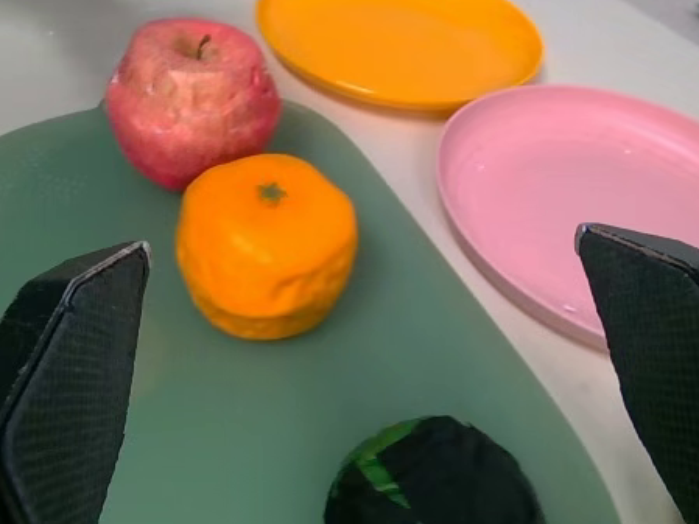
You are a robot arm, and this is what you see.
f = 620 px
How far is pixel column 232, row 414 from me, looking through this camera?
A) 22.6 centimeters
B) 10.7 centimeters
A

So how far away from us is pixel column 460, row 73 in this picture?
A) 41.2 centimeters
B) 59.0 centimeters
A

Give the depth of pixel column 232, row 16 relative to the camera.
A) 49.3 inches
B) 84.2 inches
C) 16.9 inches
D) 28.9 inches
C

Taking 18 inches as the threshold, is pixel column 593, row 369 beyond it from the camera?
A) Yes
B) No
B

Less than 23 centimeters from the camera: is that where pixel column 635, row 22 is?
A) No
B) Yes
A

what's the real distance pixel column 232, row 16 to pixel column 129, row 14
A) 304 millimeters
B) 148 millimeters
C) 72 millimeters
C

